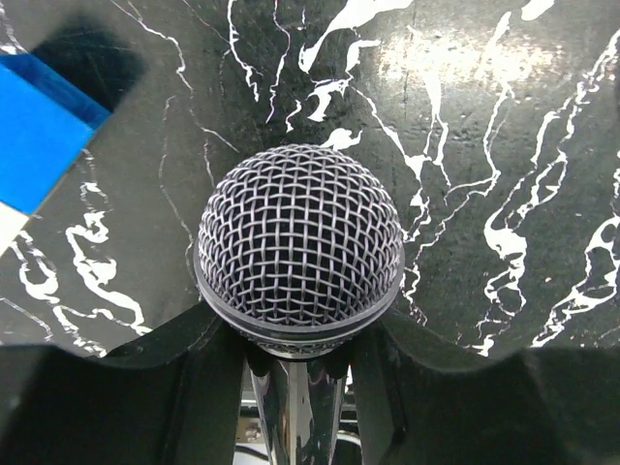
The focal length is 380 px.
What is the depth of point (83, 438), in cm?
2.9
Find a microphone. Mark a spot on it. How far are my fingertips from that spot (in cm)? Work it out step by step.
Where the fingertips would meet: at (298, 282), depth: about 14.9 cm
Microphone: at (300, 254), depth: about 8.1 cm
Forward = object depth - fingertip depth = 8.1 - 14.9 = -6.8 cm
Right of the fingertips: about 0.1 cm
Down from the fingertips: about -1.4 cm
Distance = sqrt(forward^2 + right^2 + down^2) = sqrt((-6.8)^2 + 0.1^2 + (-1.4)^2) = 6.9 cm
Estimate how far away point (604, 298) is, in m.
0.217
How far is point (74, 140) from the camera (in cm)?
11.9
